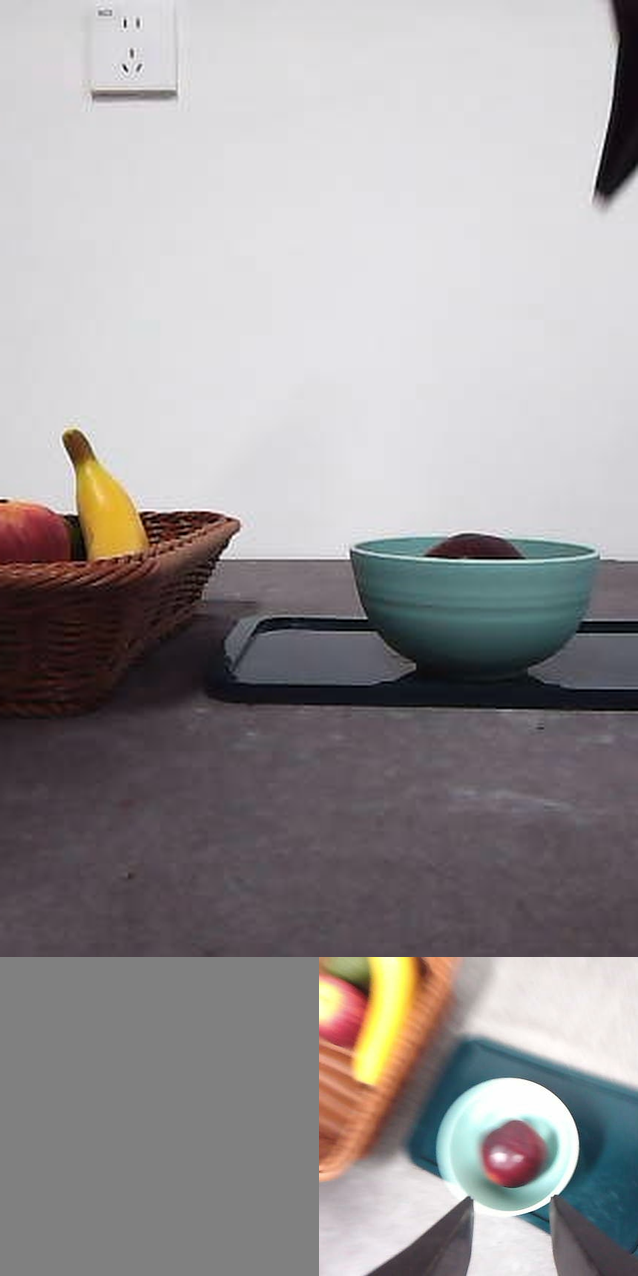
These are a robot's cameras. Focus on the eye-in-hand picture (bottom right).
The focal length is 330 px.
* **sideways offset of the bowl at 461,1122 from fingertips (cm; use signs: + is right):** -4.7
* **fingertip-to-plum at 513,1153 lateral offset (cm; count right as positive):** +0.2
* **remaining stroke from the jaw tips to the bowl at 461,1122 (cm):** 19.3
